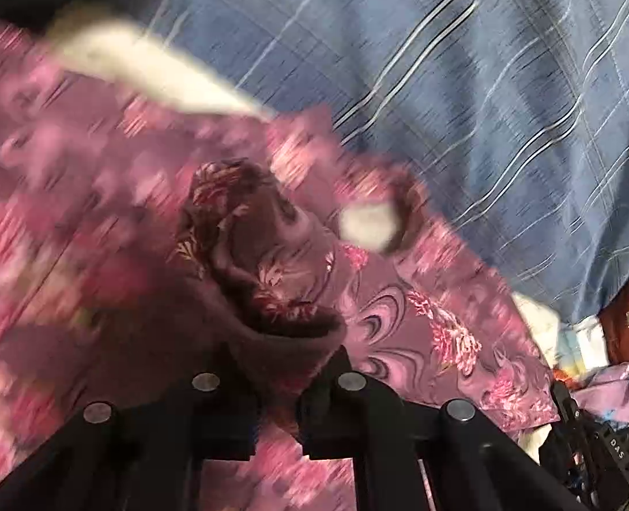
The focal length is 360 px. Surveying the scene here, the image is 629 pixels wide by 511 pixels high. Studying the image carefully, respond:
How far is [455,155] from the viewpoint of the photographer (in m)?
0.236

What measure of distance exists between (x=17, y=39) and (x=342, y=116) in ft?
0.632

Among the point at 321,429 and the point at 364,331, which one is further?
the point at 364,331

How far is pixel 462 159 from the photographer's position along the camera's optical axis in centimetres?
23.8

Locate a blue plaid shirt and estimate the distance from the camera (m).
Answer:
[468, 34], 0.172 m

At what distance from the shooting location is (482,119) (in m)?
0.215

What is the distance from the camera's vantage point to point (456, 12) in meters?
0.162

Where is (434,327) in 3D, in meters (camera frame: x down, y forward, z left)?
(0.035, 0.161, -0.058)

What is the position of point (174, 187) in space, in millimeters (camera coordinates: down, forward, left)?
(-28, 140, 59)

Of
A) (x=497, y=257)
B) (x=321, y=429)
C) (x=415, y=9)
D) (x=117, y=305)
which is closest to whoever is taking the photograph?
(x=321, y=429)

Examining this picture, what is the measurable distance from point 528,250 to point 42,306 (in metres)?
0.385

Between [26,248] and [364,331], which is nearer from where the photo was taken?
[26,248]

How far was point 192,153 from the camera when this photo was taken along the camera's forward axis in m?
0.151

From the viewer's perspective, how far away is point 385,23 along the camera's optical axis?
16.7cm

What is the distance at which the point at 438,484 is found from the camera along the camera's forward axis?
63mm

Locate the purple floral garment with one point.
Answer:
(7, 201)

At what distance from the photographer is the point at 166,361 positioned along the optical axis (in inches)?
4.34

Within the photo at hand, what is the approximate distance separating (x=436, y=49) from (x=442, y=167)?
0.089m

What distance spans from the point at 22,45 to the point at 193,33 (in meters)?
0.097
